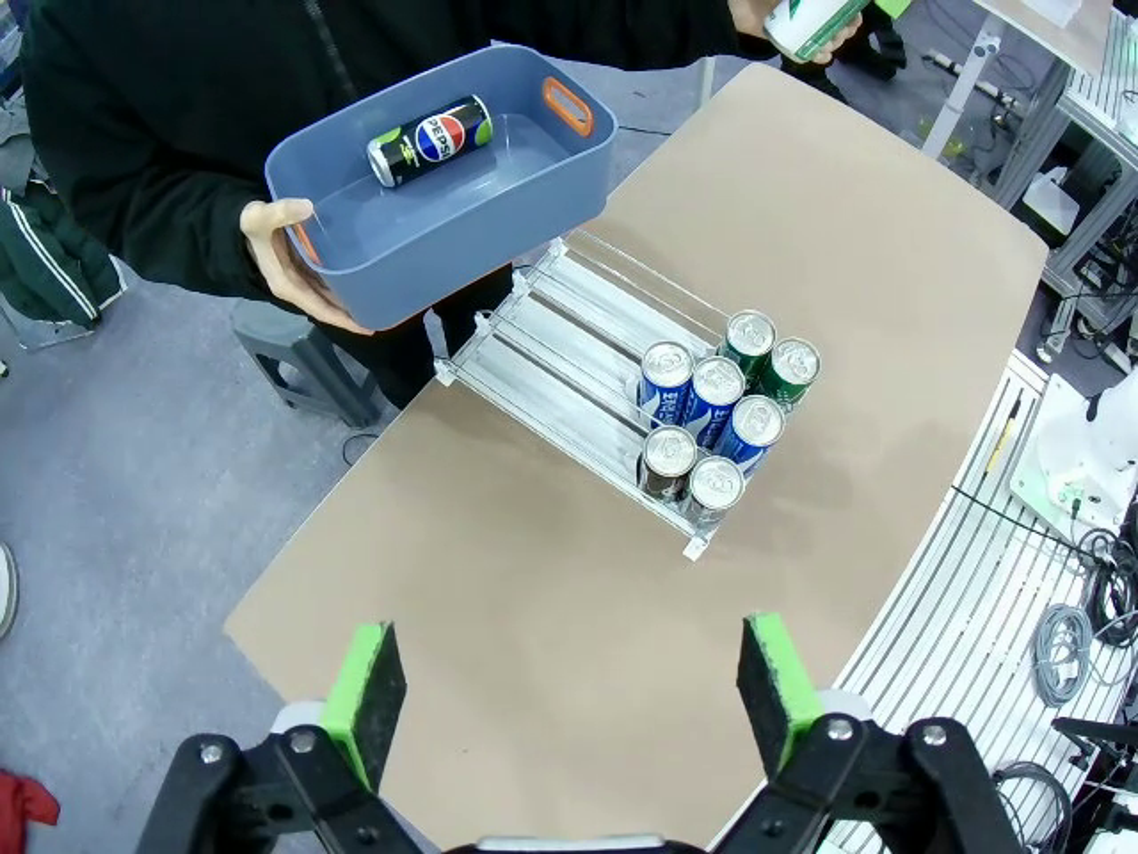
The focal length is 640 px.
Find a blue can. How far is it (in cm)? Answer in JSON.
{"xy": [717, 378], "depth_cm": 60.5}
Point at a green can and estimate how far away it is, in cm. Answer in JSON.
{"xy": [788, 374], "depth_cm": 60.3}
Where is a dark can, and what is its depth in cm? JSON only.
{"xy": [445, 134], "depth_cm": 54.6}
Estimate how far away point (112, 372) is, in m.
1.83
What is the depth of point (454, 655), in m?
0.67
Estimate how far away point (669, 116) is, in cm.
207.2
